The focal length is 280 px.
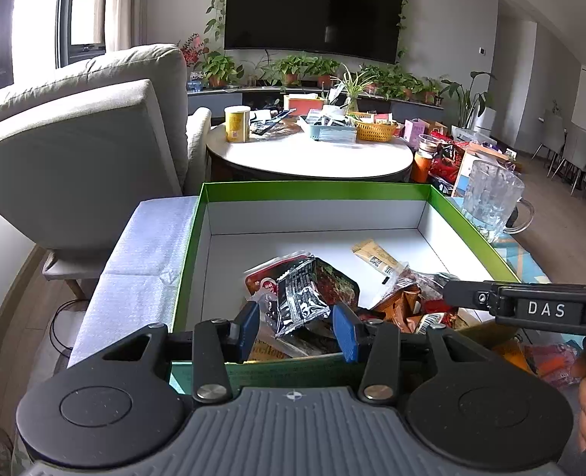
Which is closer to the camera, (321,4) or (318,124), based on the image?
(318,124)

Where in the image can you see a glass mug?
(488, 200)

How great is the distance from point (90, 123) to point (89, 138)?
1.47 inches

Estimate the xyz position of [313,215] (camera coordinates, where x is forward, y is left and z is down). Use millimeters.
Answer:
(330, -23, -26)

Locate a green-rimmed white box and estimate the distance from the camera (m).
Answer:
[313, 185], 0.308 m

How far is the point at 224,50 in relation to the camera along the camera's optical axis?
2009 mm

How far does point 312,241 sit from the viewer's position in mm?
329

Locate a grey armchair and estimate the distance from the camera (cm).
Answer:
(85, 139), 38.2 cm

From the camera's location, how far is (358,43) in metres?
2.120

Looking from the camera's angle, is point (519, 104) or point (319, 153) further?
point (519, 104)

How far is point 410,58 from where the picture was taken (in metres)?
2.265

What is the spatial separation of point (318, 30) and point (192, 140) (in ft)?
6.725

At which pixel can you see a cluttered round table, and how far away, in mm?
(313, 154), 833 mm

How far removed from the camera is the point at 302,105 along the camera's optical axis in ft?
3.781

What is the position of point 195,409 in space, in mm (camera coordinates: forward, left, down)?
(55, 23, 40)

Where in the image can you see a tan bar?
(374, 255)

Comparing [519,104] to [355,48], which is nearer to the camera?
[355,48]

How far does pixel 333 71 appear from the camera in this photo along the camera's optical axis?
85.14 inches

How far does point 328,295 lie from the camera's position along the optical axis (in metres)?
0.199

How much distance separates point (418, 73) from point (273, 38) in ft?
4.934

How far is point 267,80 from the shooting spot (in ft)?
7.221

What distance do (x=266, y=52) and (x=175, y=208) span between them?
2.354 meters
